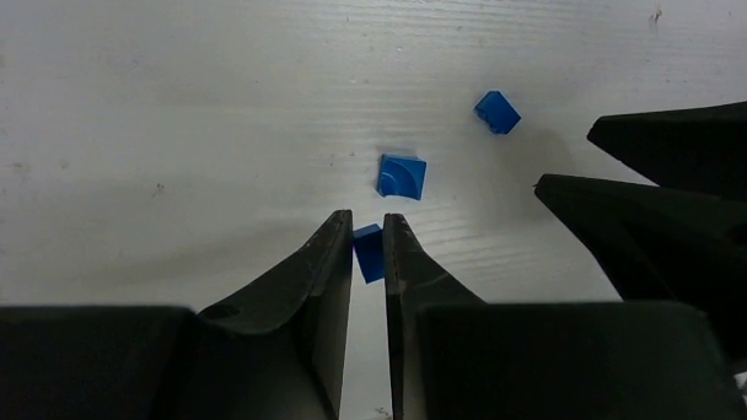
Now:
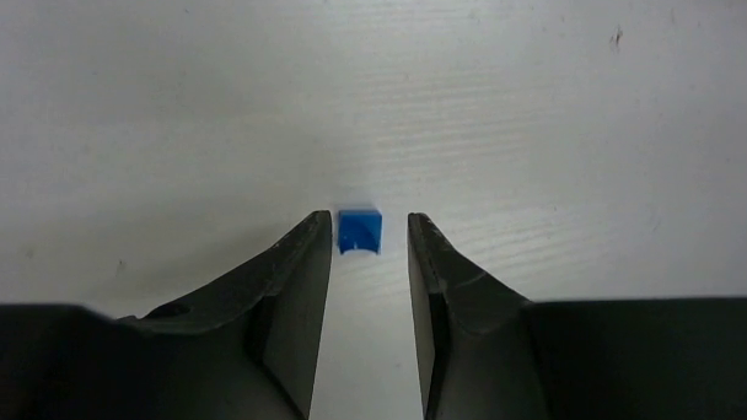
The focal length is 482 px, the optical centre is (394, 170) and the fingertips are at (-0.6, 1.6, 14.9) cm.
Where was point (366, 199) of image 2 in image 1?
[409, 146]
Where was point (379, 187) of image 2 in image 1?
[423, 135]
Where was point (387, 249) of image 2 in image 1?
[432, 196]
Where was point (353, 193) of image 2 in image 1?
[394, 139]
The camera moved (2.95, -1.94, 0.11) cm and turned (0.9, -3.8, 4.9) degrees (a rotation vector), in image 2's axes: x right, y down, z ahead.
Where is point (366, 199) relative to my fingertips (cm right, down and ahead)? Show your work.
Same point in image 1: (409, 146)
Lens distortion: small
Without the rotation = (409, 146) rotated by (-0.9, 3.8, -4.9) degrees = (439, 151)
Parallax in x = 439 - 366 = 73 px
Pixels from centre = 439 - 394 = 45 px
Depth = (focal length * move right - pixels from centre * move ahead) / parallax = (482 * 2.95 - 45 * 0.11) / 73 = (1421.9 - 4.95) / 73 = 1416.95 / 73 = 19.4 cm
Right of the camera = (x - centre x) * depth / focal length = (366 - 394) * 19.4 / 482 = -1.1 cm
Down from the camera = (y - centre y) * depth / focal length = (199 - 170) * 19.4 / 482 = 1.2 cm
Offset = (right, down, depth) - fingertips = (-1.1, 1.2, 19.4) - (-0.6, 1.6, 14.9) = (-0.5, -0.4, 4.5) cm
If I closed now, would that point be between the fingertips? no
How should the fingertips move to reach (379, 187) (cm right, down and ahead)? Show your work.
Same point in image 1: (423, 135)
Lens distortion: small
Without the rotation = (423, 135) rotated by (-0.9, 3.8, -4.9) degrees = (452, 139)
Parallax in x = 452 - 379 = 73 px
Pixels from centre = 452 - 394 = 58 px
Depth = (focal length * move right - pixels from centre * move ahead) / parallax = (482 * 2.95 - 58 * 0.11) / 73 = (1421.9 - 6.38) / 73 = 1415.52 / 73 = 19.4 cm
Right of the camera = (x - centre x) * depth / focal length = (379 - 394) * 19.4 / 482 = -0.6 cm
Down from the camera = (y - centre y) * depth / focal length = (187 - 170) * 19.4 / 482 = 0.7 cm
Offset = (right, down, depth) - fingertips = (-0.6, 0.7, 19.4) - (-0.6, 1.6, 14.9) = (0.0, -0.9, 4.5) cm
If I closed now, would that point be between the fingertips? no
